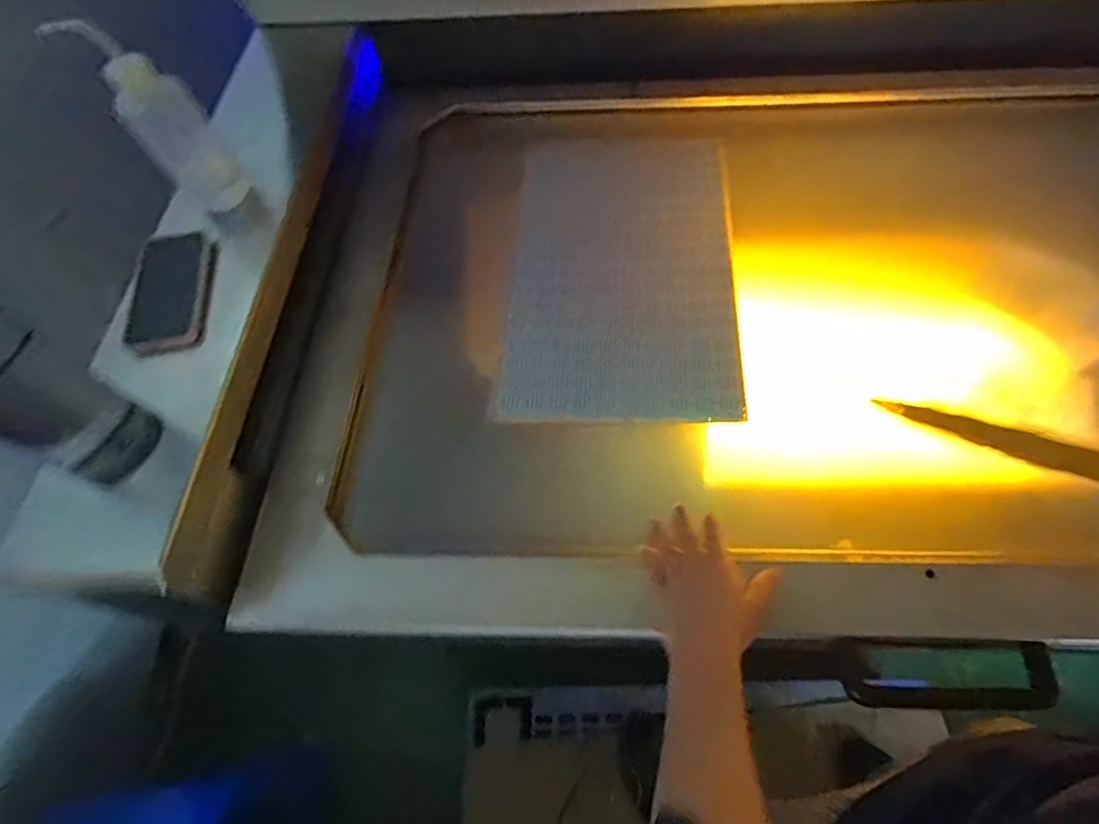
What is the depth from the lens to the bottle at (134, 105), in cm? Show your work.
Opposite edges: (69, 18), (242, 206)
Real size parallel to the image plane ≈ 28.7 cm
Size in the image = sqrt((242 - 69)^2 + (206 - 18)^2) = 255 px
Focal length ≈ 600 px
Distance from the camera = focal length * real size / size in the image = 600 * 28.7 / 255 = 67.5 cm
